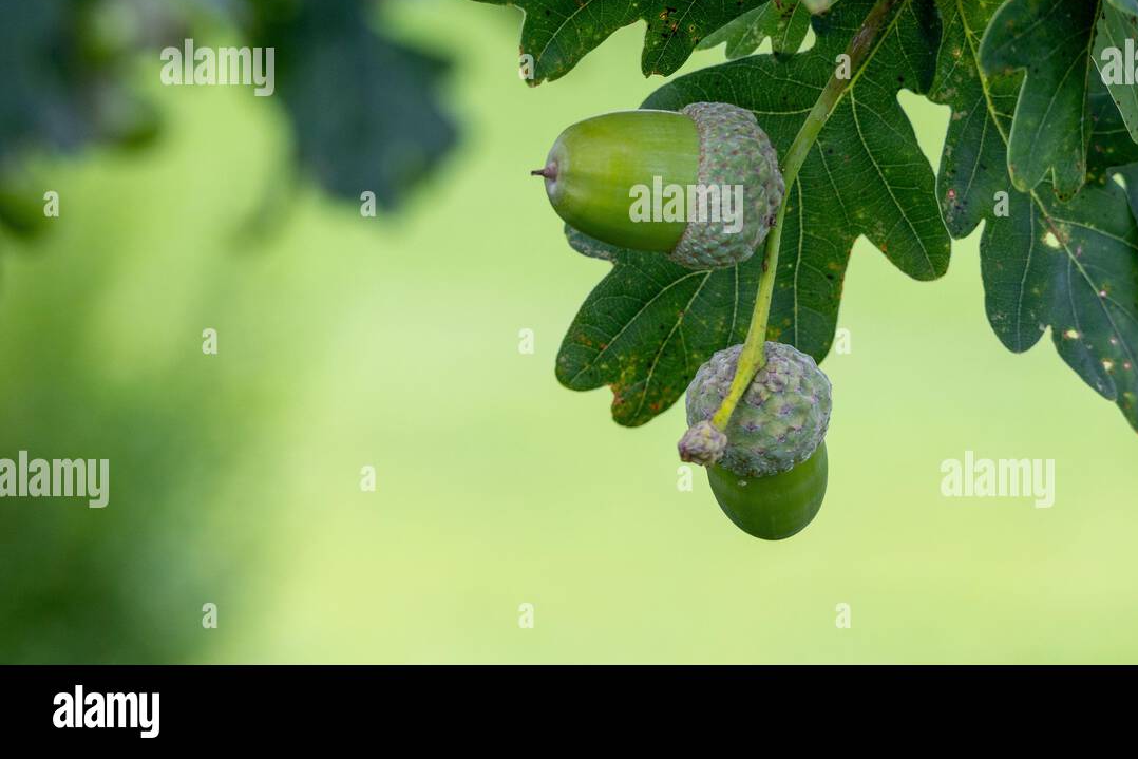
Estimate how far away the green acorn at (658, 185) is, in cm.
47.4
